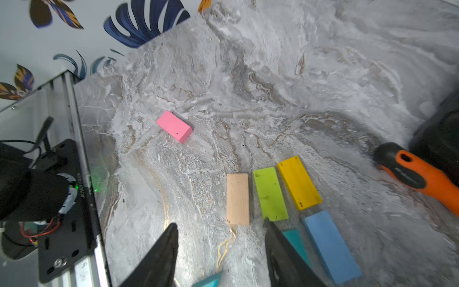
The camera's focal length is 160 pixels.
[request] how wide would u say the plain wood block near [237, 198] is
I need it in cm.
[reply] 3 cm.
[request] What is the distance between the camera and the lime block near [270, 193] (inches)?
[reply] 8 in.
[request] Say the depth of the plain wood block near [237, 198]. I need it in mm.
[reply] 208 mm.
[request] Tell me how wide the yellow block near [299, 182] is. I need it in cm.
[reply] 3 cm.
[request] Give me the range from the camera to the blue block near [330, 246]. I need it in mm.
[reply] 176 mm.
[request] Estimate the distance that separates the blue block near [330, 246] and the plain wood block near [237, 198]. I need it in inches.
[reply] 4 in.
